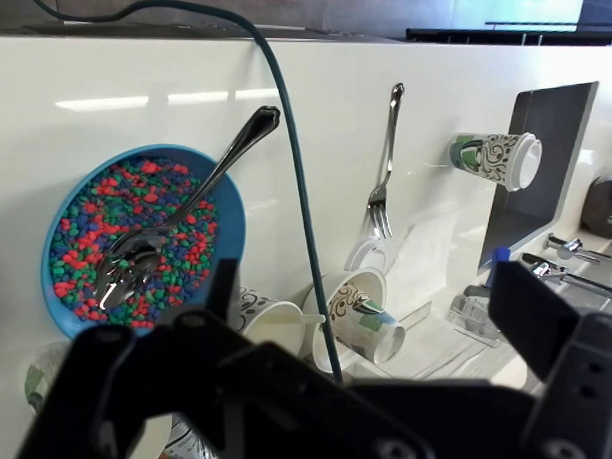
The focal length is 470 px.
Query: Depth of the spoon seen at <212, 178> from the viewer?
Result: 0.379 metres from the camera.
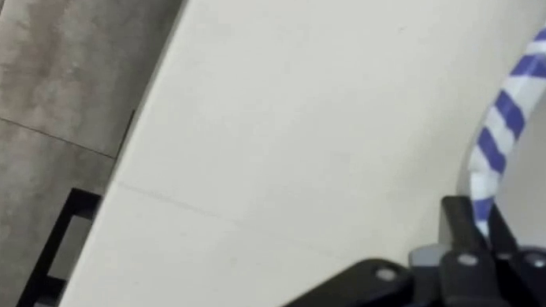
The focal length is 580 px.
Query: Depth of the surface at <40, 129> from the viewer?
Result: 1.169 metres from the camera.
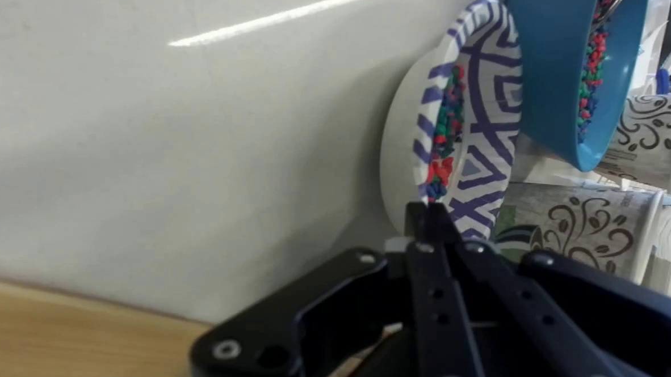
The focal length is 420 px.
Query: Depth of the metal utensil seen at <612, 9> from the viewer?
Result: 0.309 metres from the camera.
